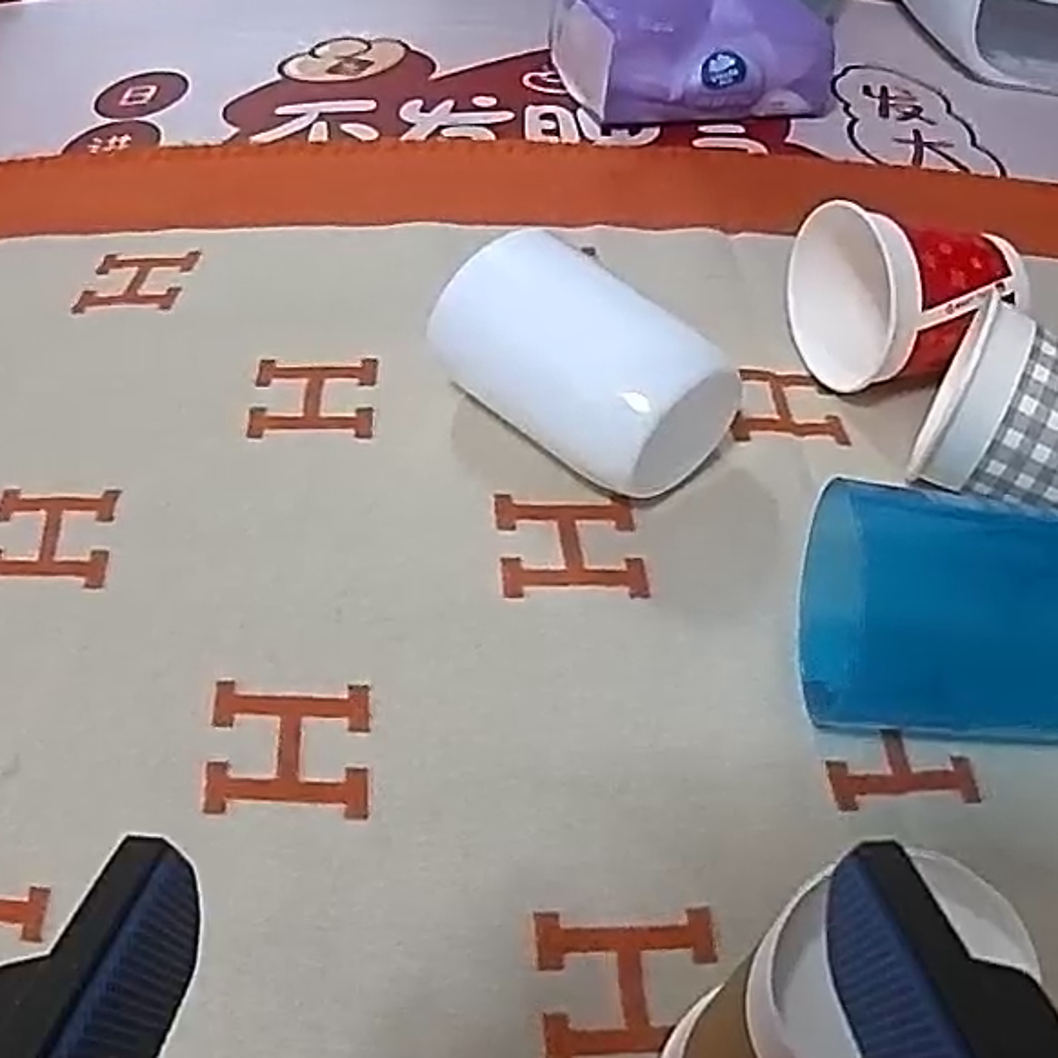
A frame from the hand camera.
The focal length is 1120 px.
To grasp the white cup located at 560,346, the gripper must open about 6.0 centimetres.
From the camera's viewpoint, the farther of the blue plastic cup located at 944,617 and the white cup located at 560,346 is the white cup.
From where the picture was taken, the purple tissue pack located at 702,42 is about 55.1 centimetres away.
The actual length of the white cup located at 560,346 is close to 10.6 centimetres.
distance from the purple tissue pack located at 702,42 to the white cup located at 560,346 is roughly 29.3 centimetres
